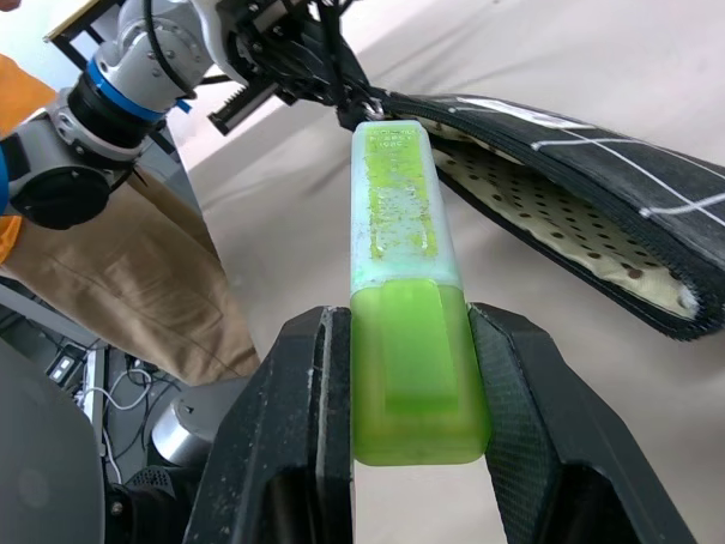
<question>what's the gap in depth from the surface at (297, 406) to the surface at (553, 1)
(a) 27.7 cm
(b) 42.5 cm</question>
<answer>a</answer>
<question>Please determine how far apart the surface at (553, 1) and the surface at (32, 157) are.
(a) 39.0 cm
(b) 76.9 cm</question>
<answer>a</answer>
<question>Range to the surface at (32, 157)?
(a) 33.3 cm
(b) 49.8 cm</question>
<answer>a</answer>
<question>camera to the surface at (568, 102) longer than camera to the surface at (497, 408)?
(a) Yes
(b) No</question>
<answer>a</answer>
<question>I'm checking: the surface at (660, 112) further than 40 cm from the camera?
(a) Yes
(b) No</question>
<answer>b</answer>
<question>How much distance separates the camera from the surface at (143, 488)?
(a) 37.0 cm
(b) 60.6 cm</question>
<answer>a</answer>
